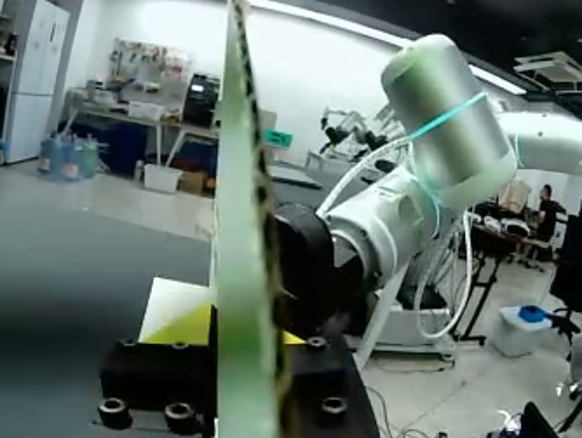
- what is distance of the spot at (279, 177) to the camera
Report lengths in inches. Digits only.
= 65.8
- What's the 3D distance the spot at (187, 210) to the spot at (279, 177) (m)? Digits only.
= 2.056
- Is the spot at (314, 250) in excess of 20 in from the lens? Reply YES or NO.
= NO
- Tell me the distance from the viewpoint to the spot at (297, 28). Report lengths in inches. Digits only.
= 177.0
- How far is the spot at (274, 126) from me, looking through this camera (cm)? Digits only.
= 473.6
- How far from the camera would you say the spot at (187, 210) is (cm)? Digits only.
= 348.9
